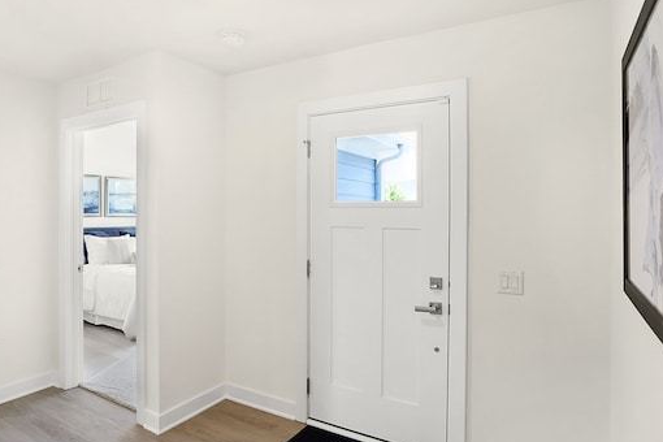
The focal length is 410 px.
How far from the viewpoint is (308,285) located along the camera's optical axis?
9.01 feet

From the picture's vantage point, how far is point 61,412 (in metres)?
2.83

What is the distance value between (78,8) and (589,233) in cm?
271

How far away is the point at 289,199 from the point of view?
9.21 ft

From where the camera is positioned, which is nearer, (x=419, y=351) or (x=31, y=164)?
(x=419, y=351)

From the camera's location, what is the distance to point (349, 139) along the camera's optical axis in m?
2.59

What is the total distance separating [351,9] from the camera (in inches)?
80.5

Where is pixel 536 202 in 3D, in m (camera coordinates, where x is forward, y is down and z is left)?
(2.09, -0.10, -1.02)

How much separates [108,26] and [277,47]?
948mm

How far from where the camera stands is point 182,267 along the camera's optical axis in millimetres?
2759

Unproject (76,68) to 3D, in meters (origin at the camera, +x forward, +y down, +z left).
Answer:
(2.83, -1.09, 1.81)

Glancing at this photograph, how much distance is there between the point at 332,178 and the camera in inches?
104

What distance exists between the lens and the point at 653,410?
1.13m

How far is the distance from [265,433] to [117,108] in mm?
2365

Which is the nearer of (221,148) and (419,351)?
(419,351)

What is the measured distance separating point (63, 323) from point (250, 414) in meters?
1.67

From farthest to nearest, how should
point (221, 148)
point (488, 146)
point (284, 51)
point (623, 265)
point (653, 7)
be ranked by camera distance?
point (221, 148) → point (284, 51) → point (488, 146) → point (623, 265) → point (653, 7)

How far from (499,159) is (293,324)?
167 cm

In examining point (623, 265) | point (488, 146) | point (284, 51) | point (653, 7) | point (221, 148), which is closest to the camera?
point (653, 7)

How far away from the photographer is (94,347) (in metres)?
4.12

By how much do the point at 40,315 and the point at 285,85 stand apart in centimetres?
262

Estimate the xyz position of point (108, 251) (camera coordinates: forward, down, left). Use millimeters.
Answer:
(5287, 393, 2906)

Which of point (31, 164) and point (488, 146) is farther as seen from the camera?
point (31, 164)
